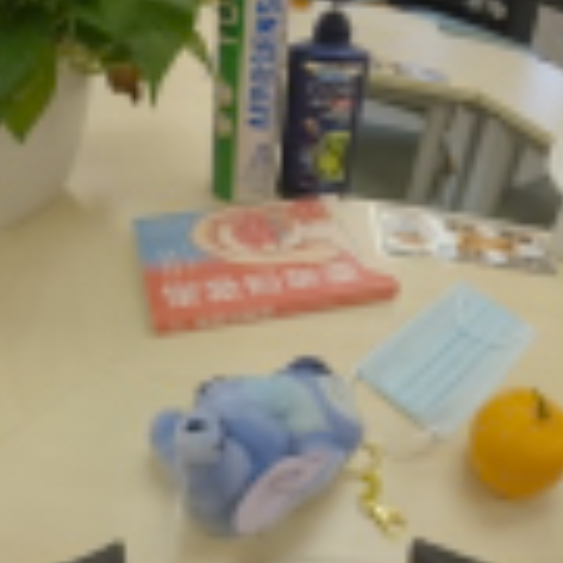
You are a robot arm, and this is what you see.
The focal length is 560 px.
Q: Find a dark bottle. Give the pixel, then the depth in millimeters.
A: [322, 103], 500mm
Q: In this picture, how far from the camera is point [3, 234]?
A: approx. 487mm
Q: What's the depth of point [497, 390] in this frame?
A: approx. 394mm
